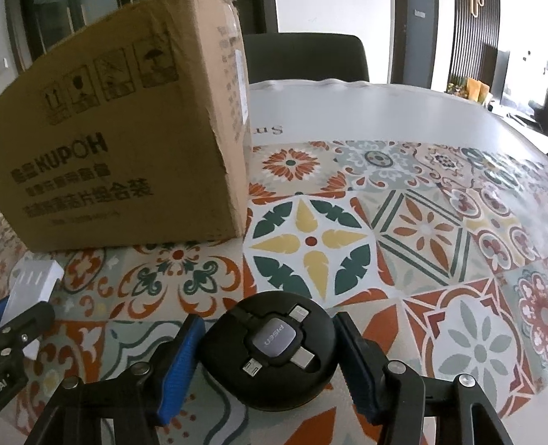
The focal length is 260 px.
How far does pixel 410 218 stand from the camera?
180mm

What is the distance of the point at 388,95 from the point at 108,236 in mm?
500

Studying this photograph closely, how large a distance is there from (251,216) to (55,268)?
0.514 ft

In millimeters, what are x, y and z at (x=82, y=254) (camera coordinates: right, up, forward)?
(-166, -23, 175)

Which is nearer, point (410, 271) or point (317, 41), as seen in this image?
point (410, 271)

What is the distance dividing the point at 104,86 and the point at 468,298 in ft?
0.78

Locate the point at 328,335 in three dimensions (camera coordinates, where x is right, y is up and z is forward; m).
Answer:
(0.022, -0.044, 0.093)

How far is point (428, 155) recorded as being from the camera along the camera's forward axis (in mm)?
251

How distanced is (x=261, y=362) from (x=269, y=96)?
0.42 meters

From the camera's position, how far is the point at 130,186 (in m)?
0.13

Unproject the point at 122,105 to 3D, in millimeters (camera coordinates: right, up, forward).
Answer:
(-70, 57, 96)

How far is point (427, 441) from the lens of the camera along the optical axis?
0.07 metres

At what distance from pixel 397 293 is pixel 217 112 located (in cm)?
14.0

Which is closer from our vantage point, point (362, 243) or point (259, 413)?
point (259, 413)

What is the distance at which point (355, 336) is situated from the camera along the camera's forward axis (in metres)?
0.09

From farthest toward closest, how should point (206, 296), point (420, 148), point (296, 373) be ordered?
point (420, 148)
point (206, 296)
point (296, 373)

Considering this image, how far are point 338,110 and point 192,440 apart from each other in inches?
15.73

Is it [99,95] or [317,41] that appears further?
[317,41]

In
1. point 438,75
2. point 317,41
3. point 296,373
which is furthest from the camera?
point 438,75

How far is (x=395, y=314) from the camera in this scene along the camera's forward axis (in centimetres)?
12.7

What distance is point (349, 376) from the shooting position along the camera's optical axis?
81mm

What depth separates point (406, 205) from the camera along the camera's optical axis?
191 millimetres

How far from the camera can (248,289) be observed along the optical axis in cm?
14.6
